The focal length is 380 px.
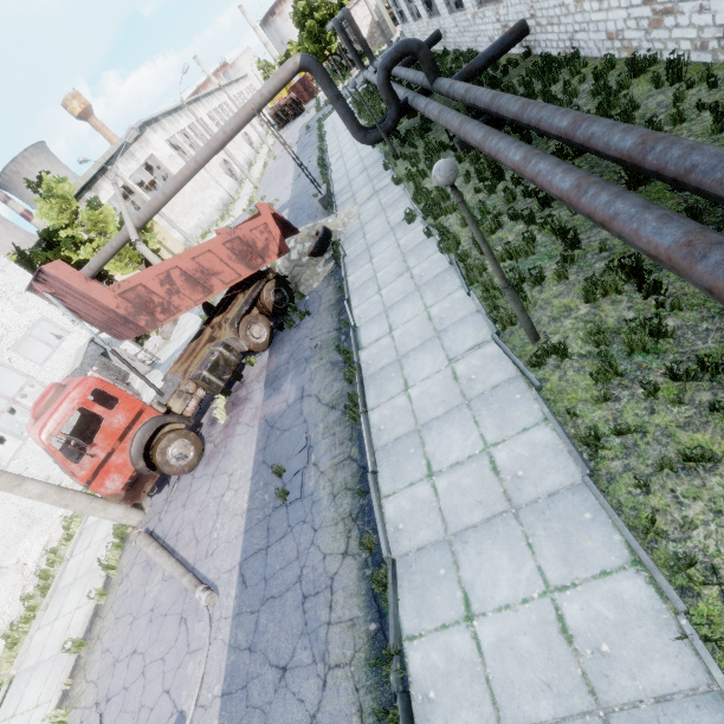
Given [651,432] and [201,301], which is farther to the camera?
[201,301]

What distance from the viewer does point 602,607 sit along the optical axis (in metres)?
3.97

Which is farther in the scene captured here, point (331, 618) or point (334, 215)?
point (334, 215)

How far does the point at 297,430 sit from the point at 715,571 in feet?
24.3

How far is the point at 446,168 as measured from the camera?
175 inches

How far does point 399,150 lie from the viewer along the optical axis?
17225 mm

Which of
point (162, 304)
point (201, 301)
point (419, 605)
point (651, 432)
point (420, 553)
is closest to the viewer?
point (651, 432)

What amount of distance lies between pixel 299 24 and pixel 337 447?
174 ft

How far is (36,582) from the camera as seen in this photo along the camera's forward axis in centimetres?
1298

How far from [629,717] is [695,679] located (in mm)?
662

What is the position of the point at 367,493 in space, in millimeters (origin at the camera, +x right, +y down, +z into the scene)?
(95, 2326, 6715)

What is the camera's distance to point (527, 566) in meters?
4.60

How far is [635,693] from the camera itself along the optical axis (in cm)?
349

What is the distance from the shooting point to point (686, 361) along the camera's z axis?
4854mm

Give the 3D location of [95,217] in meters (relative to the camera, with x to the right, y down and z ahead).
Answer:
(-16.03, -8.73, 22.72)

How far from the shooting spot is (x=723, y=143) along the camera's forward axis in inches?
257

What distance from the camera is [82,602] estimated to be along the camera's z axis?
1044 centimetres

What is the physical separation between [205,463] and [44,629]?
648 centimetres

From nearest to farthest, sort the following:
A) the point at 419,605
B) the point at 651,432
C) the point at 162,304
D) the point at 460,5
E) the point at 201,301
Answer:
the point at 651,432
the point at 419,605
the point at 162,304
the point at 201,301
the point at 460,5

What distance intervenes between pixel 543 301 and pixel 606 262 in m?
1.17

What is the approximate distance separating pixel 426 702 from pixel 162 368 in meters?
19.0

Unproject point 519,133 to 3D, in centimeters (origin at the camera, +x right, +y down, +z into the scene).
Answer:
(432, -626, 1027)
